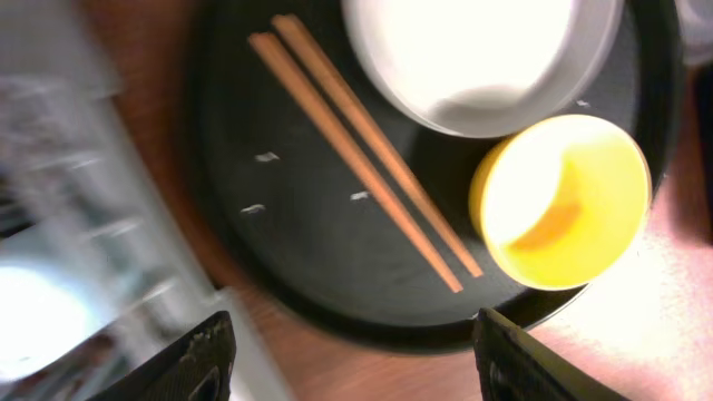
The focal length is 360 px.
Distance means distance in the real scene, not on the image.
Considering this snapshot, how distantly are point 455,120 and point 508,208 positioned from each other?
0.083 metres

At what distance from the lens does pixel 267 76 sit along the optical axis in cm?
24.7

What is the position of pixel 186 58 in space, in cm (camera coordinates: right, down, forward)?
(-11.5, -9.6, 24.0)

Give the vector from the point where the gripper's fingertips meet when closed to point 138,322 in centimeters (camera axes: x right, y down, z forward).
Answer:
(-10.4, 2.4, 7.7)

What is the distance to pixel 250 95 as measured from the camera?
248 millimetres

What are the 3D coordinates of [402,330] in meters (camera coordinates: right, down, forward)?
(0.037, 0.105, 0.295)

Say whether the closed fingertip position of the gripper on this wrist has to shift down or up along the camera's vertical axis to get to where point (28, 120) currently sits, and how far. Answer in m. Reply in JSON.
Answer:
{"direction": "up", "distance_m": 0.070}

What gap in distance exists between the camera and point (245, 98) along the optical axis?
24.9cm

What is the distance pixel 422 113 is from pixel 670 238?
0.258 m

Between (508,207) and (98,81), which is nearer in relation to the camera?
(98,81)

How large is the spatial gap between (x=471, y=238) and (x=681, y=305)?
0.742 feet

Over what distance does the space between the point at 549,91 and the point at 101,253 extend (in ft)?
1.004

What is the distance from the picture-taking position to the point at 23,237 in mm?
158

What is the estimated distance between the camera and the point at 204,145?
24.7cm

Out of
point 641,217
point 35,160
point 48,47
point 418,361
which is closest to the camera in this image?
point 35,160

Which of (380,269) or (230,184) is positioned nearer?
(230,184)

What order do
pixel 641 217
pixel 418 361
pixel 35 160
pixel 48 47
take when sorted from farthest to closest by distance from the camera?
pixel 418 361
pixel 641 217
pixel 48 47
pixel 35 160

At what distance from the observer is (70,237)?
0.159m

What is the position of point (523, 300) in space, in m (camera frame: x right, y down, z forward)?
(0.141, 0.084, 0.306)

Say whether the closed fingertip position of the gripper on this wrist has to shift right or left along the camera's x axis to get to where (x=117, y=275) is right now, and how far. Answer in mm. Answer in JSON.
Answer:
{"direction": "left", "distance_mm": 115}

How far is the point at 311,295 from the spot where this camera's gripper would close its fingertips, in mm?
194

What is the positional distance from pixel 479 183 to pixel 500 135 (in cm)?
4.3

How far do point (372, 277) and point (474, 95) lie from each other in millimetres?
159

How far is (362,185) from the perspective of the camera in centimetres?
27.0

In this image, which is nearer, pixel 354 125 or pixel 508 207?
pixel 354 125

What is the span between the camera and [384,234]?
28.1cm

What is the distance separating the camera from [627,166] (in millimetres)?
253
